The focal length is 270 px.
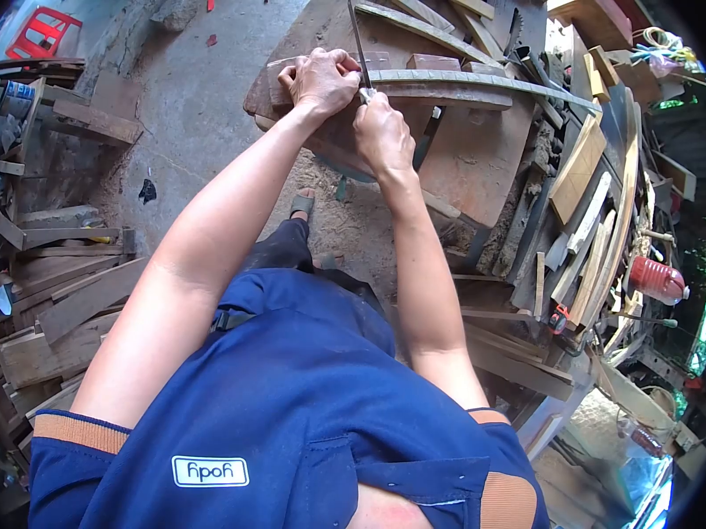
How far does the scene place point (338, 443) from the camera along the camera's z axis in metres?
0.131

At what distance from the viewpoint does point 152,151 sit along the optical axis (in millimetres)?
1010

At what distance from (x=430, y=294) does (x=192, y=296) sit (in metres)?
0.227

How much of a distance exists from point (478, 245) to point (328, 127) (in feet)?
1.497

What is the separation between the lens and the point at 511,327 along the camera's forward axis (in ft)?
4.823

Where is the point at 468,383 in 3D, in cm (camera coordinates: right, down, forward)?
(12.3, 12.4, 24.7)

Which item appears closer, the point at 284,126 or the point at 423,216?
the point at 284,126

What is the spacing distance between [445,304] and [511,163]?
0.323 metres

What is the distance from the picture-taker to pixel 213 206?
0.185m

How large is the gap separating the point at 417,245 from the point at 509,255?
418mm

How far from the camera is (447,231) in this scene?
125.6cm

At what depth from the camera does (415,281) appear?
28.6 centimetres

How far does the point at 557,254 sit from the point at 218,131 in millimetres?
1393

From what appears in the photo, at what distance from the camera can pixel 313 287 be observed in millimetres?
371

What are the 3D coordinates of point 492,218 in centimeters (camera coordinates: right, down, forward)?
(24.5, -8.0, 42.6)

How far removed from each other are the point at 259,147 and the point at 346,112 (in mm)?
221

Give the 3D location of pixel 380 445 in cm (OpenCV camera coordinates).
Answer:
(1.8, 10.8, 13.6)

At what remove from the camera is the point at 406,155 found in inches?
11.47

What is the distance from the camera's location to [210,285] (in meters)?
0.189
